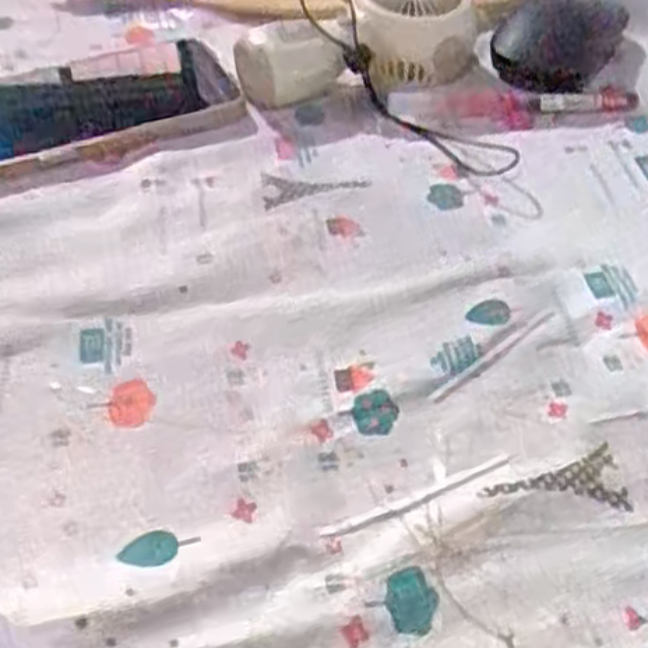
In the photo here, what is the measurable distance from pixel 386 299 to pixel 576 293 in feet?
0.265

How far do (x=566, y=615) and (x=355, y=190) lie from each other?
22.7cm

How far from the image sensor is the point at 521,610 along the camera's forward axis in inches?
11.98

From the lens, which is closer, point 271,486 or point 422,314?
point 271,486

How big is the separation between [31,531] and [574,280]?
23.9 cm

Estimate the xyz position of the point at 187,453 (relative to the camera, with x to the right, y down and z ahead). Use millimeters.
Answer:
(-48, 45, 344)

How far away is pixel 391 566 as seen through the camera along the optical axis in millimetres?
314

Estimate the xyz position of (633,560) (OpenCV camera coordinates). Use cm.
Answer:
(10.1, 7.7, 31.9)

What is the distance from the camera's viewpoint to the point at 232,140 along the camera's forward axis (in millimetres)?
480

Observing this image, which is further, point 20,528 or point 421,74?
point 421,74

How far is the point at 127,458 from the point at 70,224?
0.133 metres

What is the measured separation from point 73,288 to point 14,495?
104mm

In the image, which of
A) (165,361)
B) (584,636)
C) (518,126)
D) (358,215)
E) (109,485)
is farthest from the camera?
(518,126)

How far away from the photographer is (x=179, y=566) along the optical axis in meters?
0.310

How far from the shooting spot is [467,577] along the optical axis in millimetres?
311

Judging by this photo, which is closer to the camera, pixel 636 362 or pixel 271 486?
pixel 271 486

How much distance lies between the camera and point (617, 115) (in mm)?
503

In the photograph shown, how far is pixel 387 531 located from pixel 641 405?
113 mm

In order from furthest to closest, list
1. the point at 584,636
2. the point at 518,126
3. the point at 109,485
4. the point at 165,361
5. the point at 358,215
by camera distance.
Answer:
the point at 518,126
the point at 358,215
the point at 165,361
the point at 109,485
the point at 584,636

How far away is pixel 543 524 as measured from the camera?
0.327 m

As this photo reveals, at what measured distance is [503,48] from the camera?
1.694ft

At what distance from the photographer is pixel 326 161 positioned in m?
0.477

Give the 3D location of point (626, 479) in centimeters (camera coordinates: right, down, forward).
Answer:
(10.5, 5.4, 34.0)
